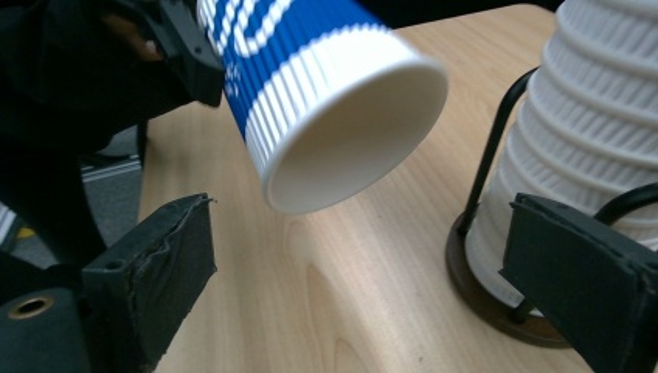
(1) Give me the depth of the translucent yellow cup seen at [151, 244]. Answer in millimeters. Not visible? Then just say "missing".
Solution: missing
(2) what depth is the point at [351, 353] at
Answer in millimeters.
Solution: 200
(3) dist the cup seen at [311, 53] to the point at [241, 314] in millimeters? Not visible? Then just say "missing".
Solution: 182
